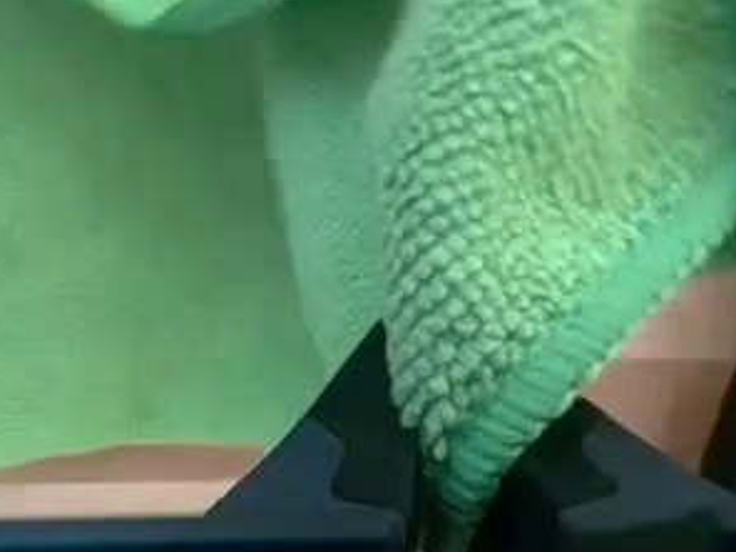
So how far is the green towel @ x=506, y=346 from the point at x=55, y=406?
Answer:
15.7 cm
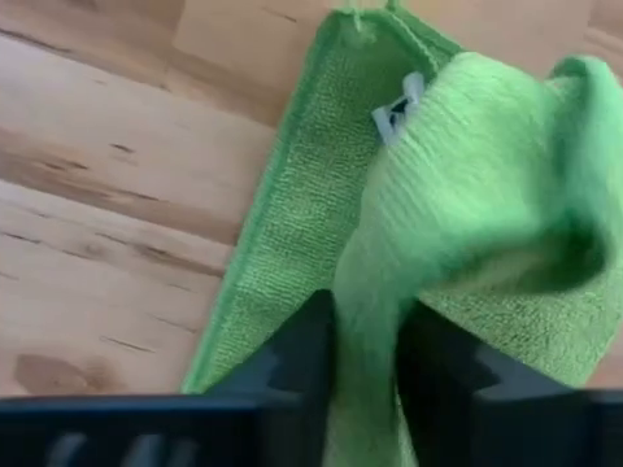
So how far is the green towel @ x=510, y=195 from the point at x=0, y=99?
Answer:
15.6 cm
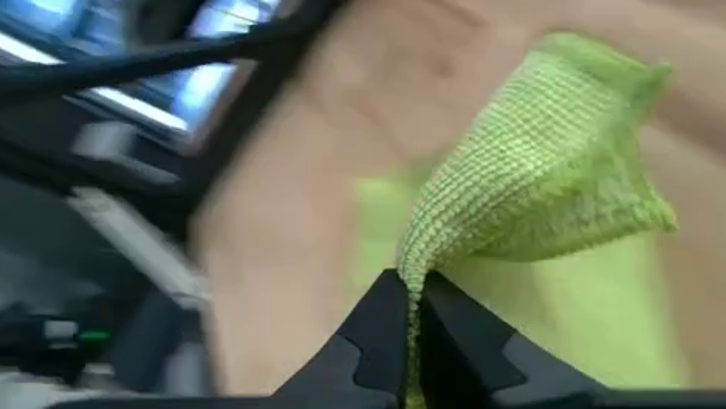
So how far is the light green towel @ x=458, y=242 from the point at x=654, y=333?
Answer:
10.9 cm
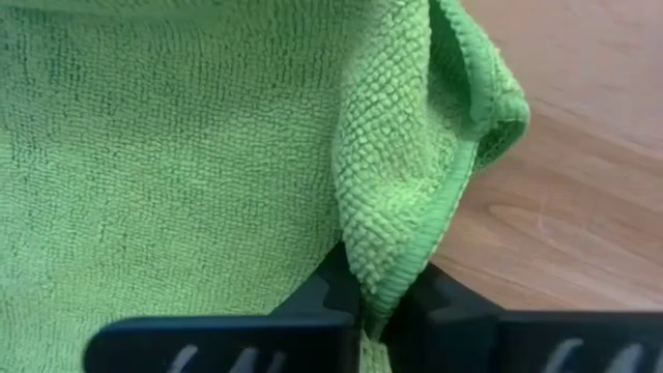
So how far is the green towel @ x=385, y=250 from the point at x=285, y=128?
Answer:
4.5 cm
